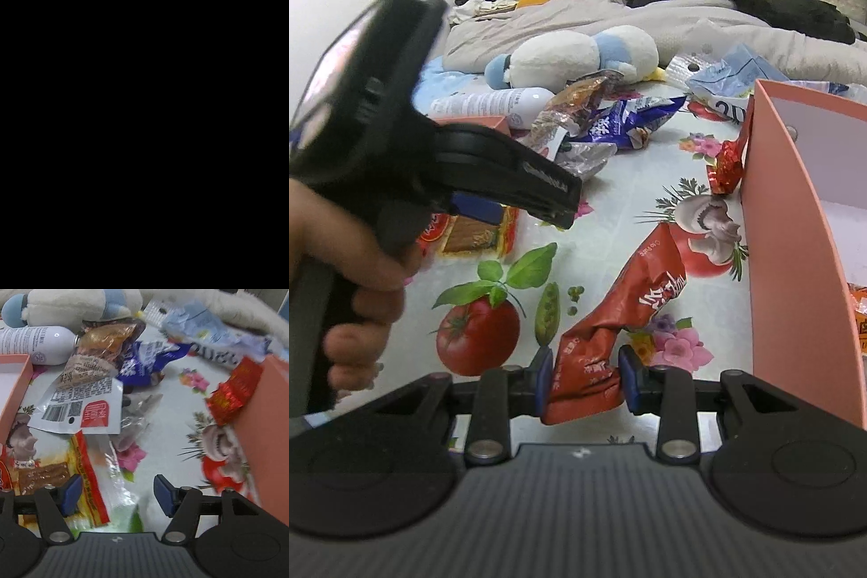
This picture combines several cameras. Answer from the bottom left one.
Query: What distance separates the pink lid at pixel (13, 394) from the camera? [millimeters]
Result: Approx. 184 millimeters.
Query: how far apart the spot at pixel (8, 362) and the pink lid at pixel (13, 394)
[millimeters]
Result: Approx. 81 millimeters.
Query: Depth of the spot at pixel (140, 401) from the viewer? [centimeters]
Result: Approx. 19.6 centimeters.
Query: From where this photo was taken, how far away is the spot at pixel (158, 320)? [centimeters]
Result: Approx. 37.4 centimeters.
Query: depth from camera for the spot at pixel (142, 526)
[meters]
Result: Approx. 0.172 meters.
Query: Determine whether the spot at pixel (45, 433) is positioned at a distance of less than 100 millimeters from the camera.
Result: No.
